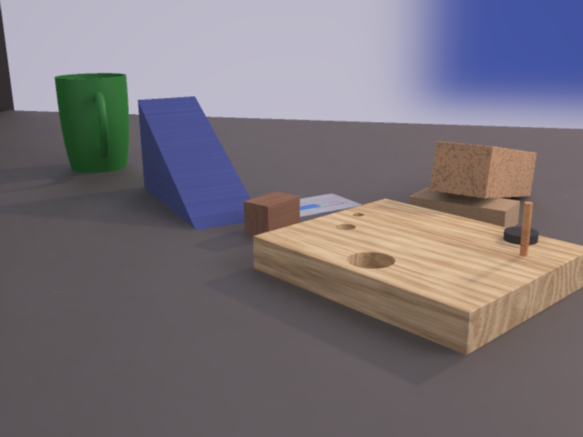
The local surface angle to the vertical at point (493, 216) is 0 deg.
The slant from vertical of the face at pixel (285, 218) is 0 deg.
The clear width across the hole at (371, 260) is 32 mm.
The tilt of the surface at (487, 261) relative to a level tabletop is 0 deg.
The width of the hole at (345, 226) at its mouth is 16 mm.
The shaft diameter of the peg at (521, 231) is 24 mm.
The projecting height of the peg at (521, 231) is 6 mm.
